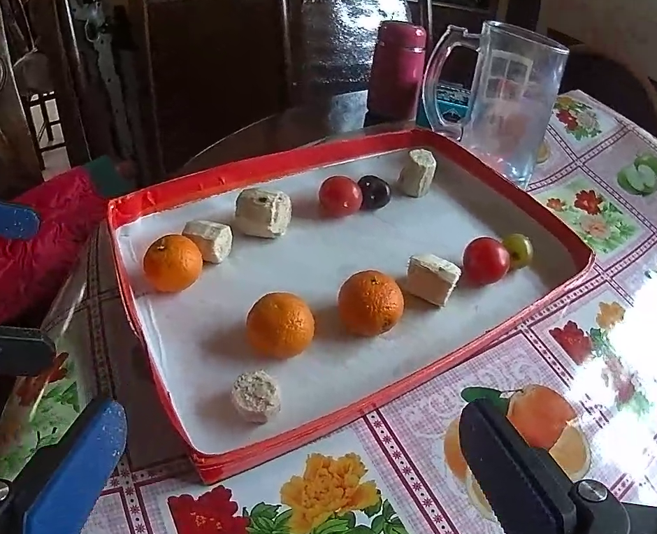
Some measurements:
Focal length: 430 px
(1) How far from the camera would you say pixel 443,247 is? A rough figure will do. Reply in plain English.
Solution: 31 centimeters or so.
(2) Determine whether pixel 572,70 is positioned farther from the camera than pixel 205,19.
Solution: yes
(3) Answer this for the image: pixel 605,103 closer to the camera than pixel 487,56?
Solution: no
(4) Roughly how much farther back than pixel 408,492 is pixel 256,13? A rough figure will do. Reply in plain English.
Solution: 83 centimeters.
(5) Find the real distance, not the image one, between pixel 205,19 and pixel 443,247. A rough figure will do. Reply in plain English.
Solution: Approximately 104 centimeters.
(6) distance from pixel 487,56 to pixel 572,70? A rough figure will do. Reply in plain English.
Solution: Approximately 162 centimeters.
